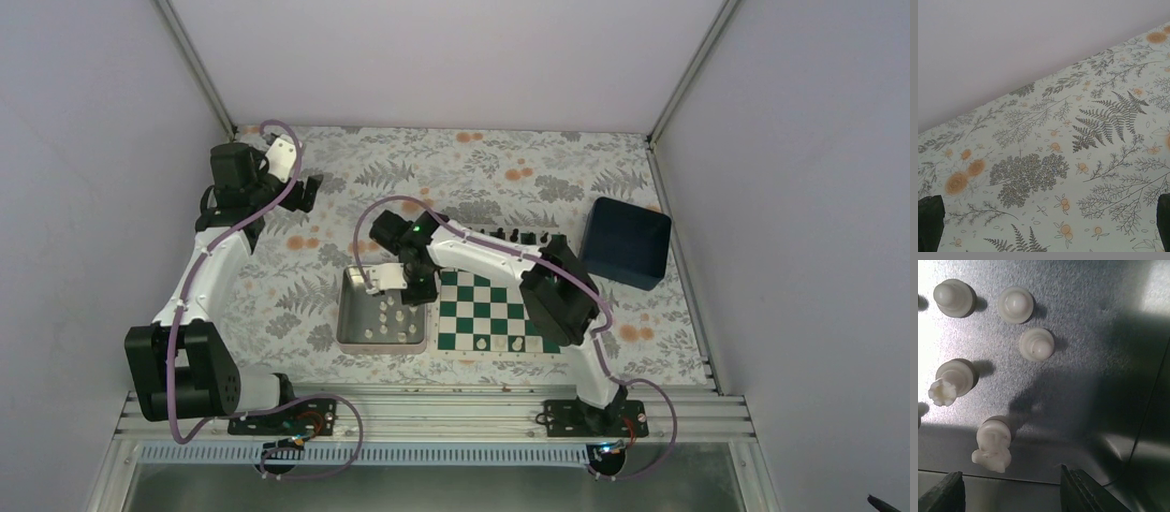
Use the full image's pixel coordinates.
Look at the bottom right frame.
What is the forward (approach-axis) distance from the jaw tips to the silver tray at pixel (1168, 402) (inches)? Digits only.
1.3
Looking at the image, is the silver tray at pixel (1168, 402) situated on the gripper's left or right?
right
